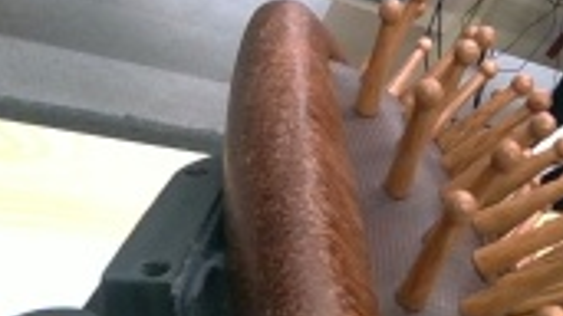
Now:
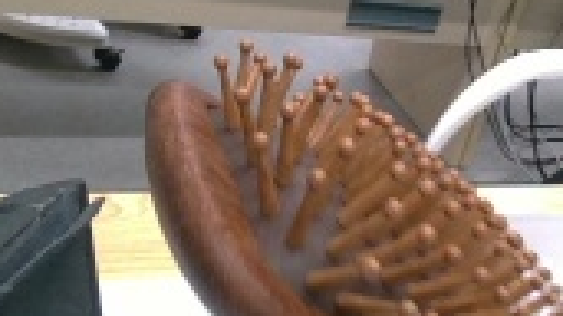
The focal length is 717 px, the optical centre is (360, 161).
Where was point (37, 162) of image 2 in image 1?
out of view
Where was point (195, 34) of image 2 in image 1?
out of view
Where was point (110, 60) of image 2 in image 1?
out of view
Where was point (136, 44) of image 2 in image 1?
out of view
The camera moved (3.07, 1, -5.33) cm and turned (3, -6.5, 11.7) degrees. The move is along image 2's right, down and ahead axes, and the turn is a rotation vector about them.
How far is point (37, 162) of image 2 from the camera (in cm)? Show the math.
Same point in image 1: out of view, so can't triangulate
Depth by eye: about 139.7 cm
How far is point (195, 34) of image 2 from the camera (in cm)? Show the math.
Same point in image 1: out of view, so can't triangulate
Depth by eye: about 206.5 cm
